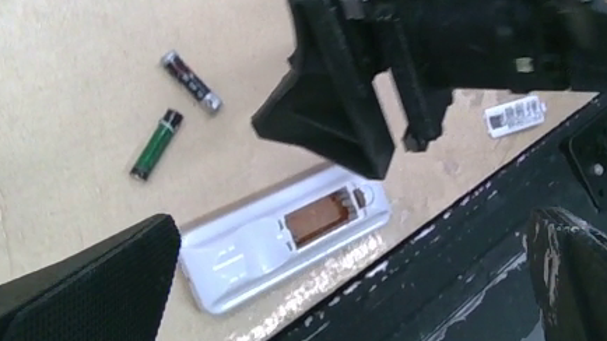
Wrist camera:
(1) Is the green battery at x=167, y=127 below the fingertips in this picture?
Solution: no
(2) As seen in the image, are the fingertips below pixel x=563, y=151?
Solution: yes
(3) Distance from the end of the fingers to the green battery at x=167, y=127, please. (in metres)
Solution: 0.222
